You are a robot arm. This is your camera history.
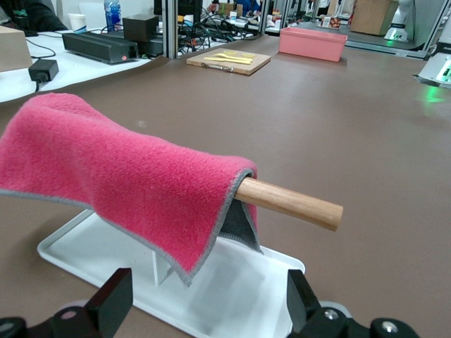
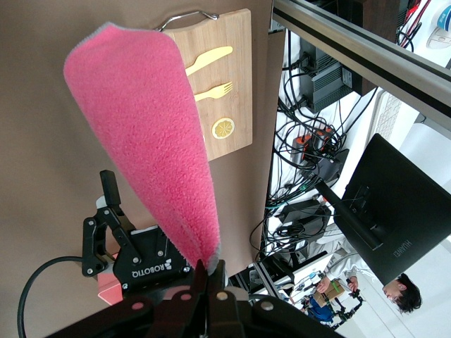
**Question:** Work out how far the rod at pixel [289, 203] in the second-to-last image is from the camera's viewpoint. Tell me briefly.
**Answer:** Approximately 152 mm.

